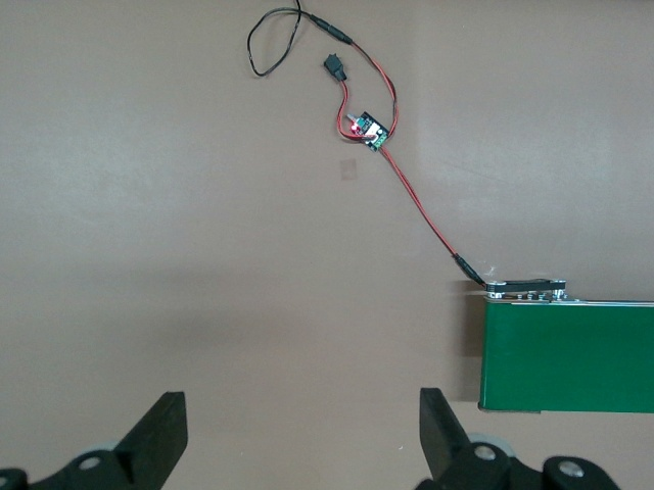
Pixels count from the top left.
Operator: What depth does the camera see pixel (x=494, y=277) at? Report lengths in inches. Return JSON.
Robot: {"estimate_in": 23.2}
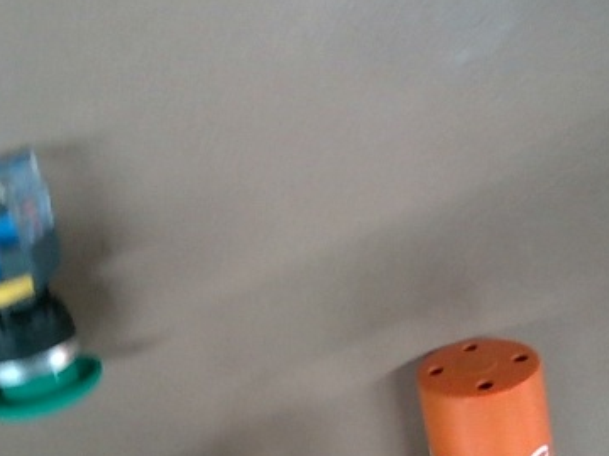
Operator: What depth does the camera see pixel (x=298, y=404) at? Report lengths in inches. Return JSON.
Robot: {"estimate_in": 9.8}
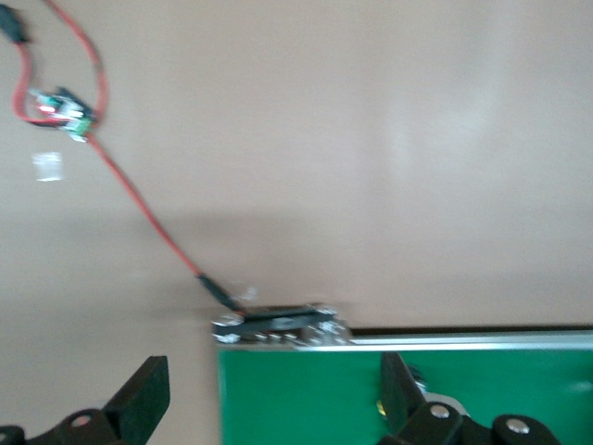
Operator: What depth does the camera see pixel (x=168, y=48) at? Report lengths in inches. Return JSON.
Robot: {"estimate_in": 14.8}
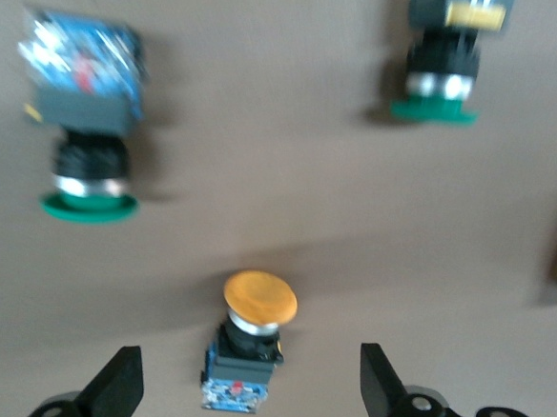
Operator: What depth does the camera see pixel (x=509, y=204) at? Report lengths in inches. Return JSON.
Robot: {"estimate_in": 8.4}
